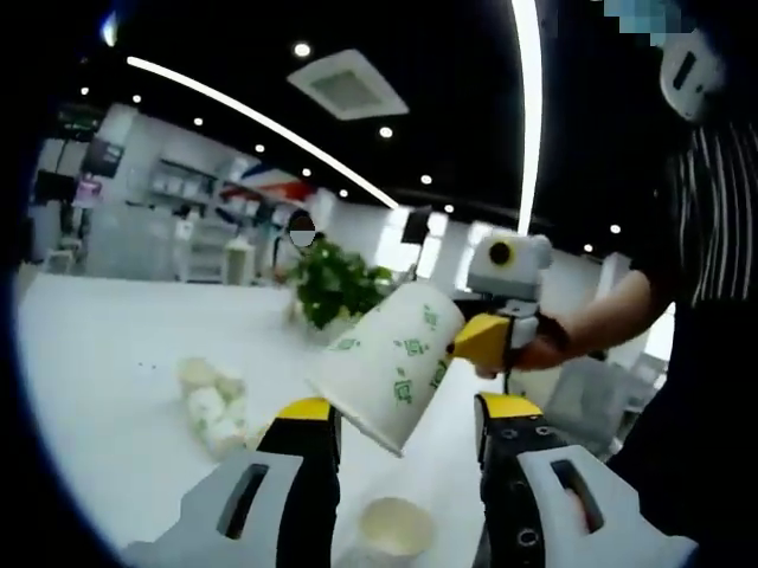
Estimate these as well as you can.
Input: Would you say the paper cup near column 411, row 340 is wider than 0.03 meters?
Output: yes
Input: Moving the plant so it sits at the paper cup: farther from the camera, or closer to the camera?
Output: closer
